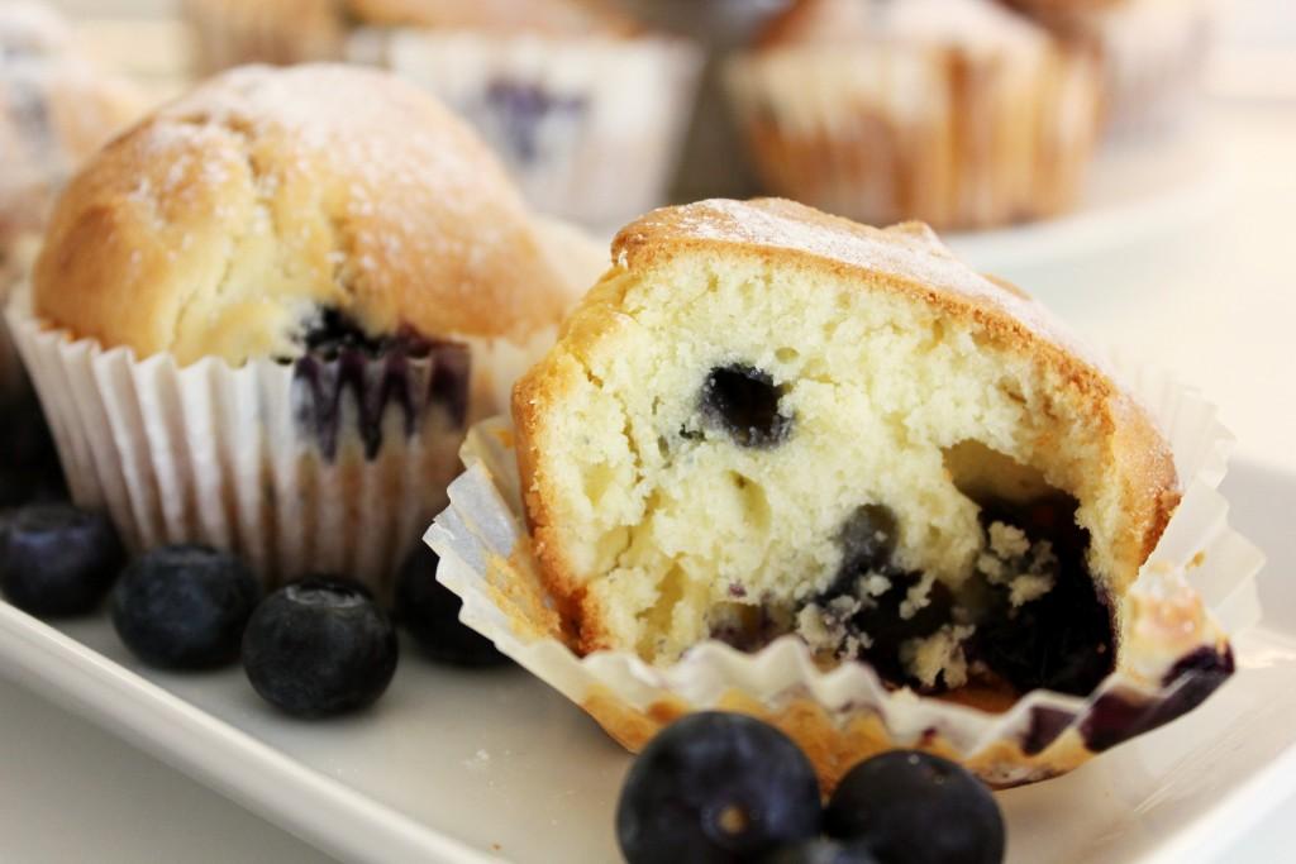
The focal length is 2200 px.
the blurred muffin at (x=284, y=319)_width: 6cm.
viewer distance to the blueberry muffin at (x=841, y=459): 20cm.
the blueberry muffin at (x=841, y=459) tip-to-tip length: 7cm.
